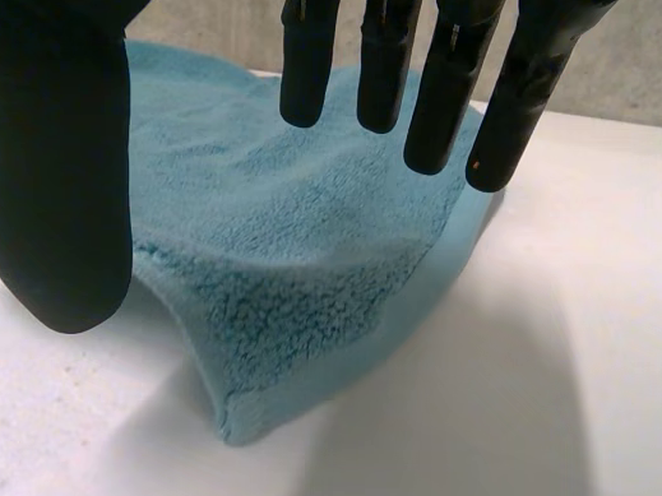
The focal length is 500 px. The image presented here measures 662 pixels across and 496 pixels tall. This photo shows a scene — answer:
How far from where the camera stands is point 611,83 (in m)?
0.568

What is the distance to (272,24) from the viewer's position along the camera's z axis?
2.138ft

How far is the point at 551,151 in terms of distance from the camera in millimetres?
498

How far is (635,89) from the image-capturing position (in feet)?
1.850

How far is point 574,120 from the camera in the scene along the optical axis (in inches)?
22.73

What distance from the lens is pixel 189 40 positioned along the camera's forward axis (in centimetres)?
69.3

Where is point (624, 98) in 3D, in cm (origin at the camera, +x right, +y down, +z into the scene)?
(32.2, -16.4, 57.0)

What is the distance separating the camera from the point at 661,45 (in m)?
0.541

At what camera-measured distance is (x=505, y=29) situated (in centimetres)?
57.3

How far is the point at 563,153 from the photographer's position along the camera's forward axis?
49.3 centimetres
